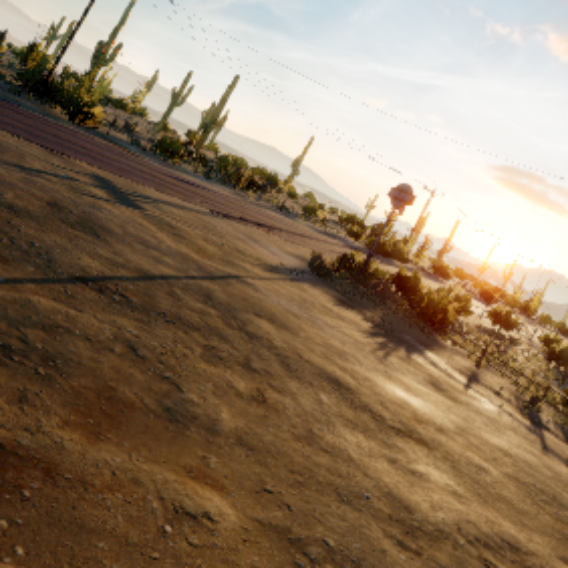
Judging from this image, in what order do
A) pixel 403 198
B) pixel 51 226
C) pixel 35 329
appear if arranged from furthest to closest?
pixel 403 198
pixel 51 226
pixel 35 329

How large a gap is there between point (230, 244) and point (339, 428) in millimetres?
11345

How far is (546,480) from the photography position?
528 inches

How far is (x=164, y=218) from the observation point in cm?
1914

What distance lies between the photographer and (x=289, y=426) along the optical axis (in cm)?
950

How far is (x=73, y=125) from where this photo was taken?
103 feet

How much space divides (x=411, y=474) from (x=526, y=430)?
332 inches

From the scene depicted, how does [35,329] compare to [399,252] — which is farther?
[399,252]

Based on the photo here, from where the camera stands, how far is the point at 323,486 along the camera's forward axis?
828cm

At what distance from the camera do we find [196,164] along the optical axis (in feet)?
144

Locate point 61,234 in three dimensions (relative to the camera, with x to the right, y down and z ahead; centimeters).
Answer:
(-409, -104, 1275)

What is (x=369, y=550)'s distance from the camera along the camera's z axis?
287 inches

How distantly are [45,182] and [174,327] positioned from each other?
22.2 feet

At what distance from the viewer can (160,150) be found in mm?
38618

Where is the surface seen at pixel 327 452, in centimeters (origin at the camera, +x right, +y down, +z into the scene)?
(66, 220, 930)

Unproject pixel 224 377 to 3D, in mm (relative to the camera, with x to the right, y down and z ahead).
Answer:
(-792, 1272, 9983)

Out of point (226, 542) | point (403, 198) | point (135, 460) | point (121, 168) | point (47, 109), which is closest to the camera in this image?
point (226, 542)

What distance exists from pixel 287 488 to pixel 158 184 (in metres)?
19.0

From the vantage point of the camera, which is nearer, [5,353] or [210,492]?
[210,492]

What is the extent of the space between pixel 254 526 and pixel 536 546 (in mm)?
5055

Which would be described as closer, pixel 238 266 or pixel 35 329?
pixel 35 329

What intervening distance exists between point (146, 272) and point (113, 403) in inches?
216

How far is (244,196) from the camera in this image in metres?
43.0
